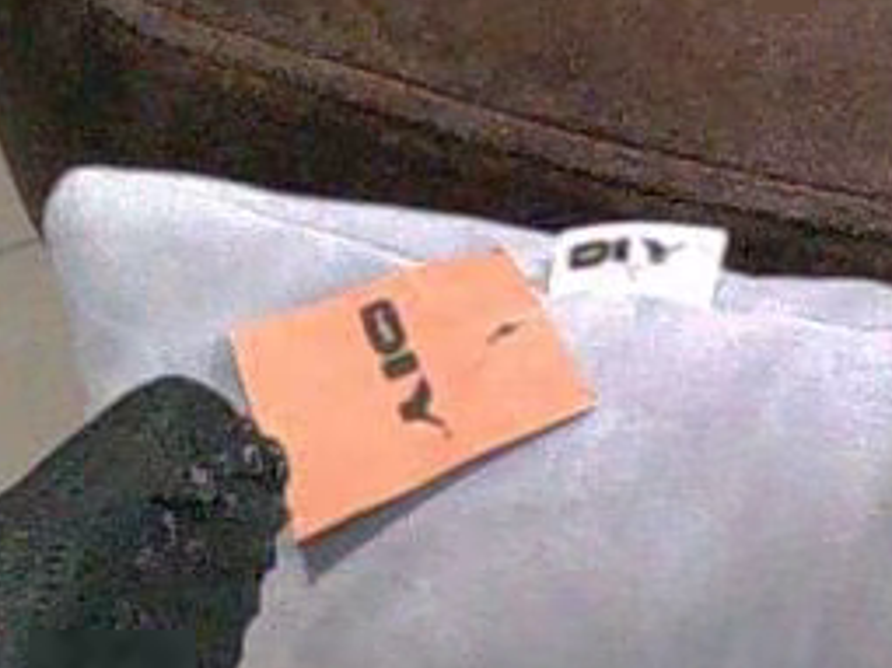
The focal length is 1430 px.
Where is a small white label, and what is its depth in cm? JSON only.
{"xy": [624, 260], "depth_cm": 24.3}
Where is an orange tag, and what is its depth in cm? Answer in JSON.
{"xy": [435, 365], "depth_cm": 23.4}
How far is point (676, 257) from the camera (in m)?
0.241
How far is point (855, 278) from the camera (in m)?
0.268
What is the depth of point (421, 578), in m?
0.218
